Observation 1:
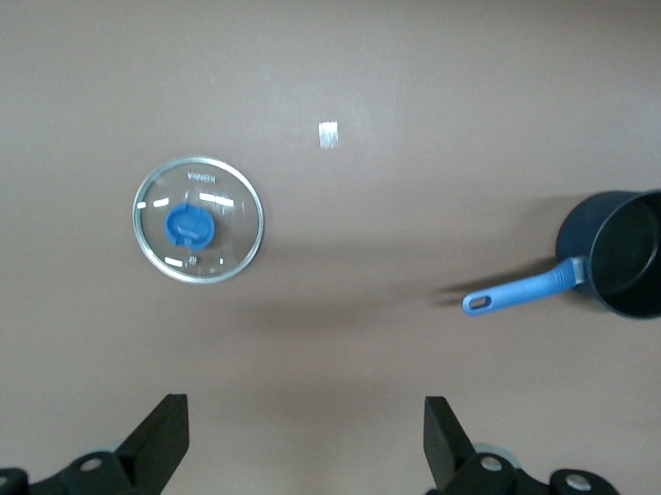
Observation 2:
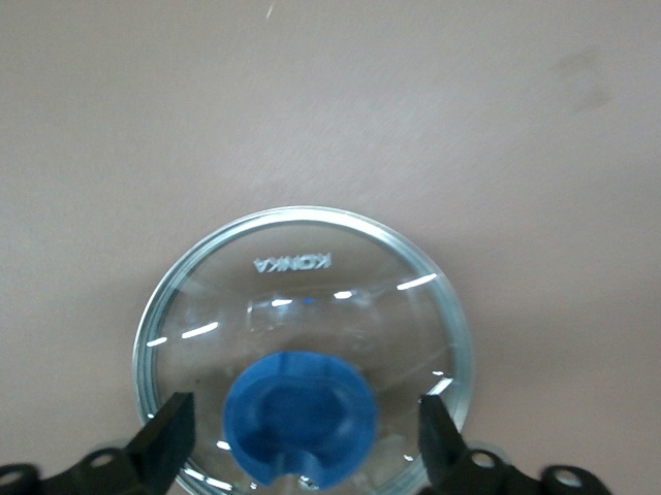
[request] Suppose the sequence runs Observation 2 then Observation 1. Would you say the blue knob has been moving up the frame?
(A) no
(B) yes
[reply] B
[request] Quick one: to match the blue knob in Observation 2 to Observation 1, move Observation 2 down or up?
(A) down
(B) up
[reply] B
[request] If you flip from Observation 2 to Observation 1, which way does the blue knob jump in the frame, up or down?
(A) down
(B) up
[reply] B
